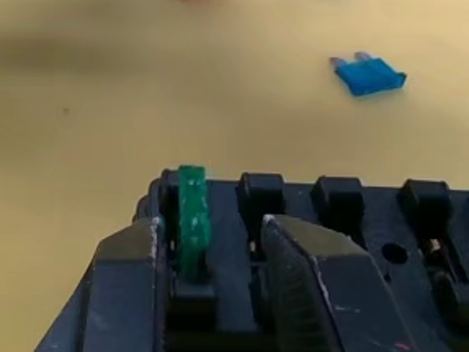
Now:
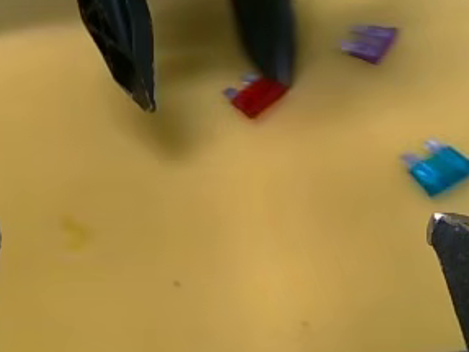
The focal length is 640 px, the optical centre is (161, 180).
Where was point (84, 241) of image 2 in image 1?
out of view
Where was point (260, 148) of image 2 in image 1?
[187, 22]
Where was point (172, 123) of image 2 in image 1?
out of view
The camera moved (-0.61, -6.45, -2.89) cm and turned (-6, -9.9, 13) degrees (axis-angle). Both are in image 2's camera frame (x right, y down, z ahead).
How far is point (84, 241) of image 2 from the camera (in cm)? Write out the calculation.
Match in image 1: out of view, so can't triangulate
Depth by eye: about 21.4 cm
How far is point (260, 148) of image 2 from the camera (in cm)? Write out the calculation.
Match in image 1: (187, 22)
Lens distortion: small
With the camera's turn undone = (187, 22) rotated by (6, 9.9, -13) degrees = (255, -69)
Parallax in y = -69 - 148 = -217 px
Pixels from centre = -69 - 180 = -249 px
Depth = (focal length * move down - pixels from centre * move ahead) / parallax = (640 * (-6.45) - (-249) * (-2.89)) / (-217) = (-4128 - 719.61) / (-217) = -4847.61 / (-217) = 22.3 cm
